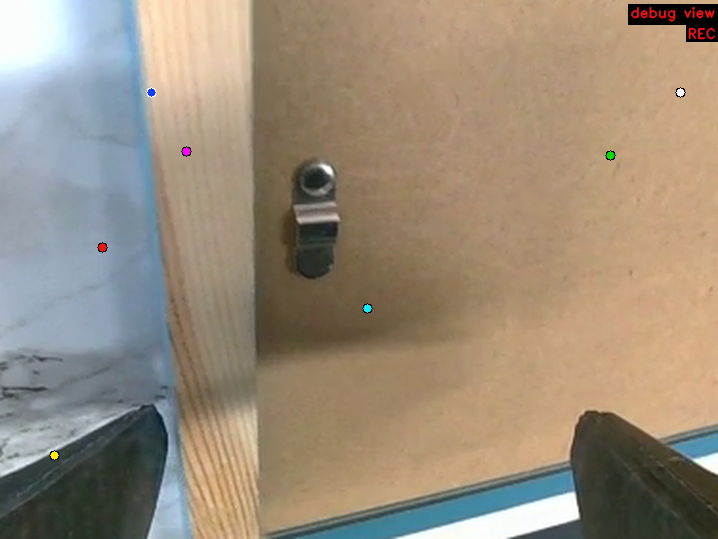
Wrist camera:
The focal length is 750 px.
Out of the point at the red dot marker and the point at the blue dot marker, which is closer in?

The point at the blue dot marker

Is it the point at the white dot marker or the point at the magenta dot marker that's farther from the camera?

The point at the white dot marker

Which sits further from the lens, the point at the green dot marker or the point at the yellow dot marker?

The point at the green dot marker

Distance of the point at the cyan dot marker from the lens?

154 millimeters

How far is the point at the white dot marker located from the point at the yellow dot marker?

135 millimeters

